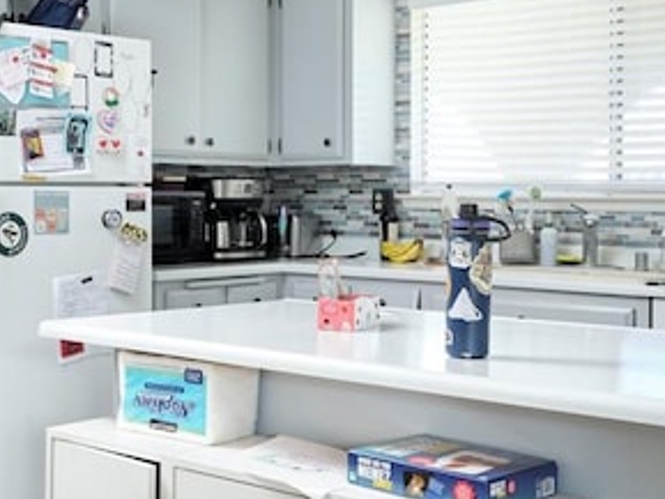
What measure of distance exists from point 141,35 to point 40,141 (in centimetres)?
117

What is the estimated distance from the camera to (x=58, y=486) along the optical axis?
2358 millimetres

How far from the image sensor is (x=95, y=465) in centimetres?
229

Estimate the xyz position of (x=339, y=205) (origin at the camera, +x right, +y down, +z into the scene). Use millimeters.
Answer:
(30, -215, 5572)

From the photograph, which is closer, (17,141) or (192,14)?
(17,141)

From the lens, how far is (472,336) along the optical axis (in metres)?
2.01

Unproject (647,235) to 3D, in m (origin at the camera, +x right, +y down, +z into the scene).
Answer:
(1.26, -0.06, 4.71)

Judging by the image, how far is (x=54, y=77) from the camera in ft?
12.1

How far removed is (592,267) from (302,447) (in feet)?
8.93

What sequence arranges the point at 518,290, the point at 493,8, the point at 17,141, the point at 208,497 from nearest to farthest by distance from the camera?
1. the point at 208,497
2. the point at 17,141
3. the point at 518,290
4. the point at 493,8

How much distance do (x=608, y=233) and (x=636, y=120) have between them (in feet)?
1.55

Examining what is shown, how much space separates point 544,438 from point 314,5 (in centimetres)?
353

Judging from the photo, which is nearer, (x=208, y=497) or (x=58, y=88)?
(x=208, y=497)

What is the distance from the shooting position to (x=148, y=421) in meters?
2.36

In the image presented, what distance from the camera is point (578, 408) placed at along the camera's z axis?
67.2 inches

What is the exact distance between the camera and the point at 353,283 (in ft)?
15.7

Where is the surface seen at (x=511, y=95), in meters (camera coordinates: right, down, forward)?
(0.79, -0.68, 5.07)

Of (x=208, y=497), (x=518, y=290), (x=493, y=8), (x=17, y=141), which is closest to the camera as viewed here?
(x=208, y=497)

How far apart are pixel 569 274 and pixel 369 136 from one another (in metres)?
1.23

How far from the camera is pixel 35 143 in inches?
143

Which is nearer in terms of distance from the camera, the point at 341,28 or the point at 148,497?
the point at 148,497

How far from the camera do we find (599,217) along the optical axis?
4.82 meters

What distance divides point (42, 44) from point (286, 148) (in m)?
1.83
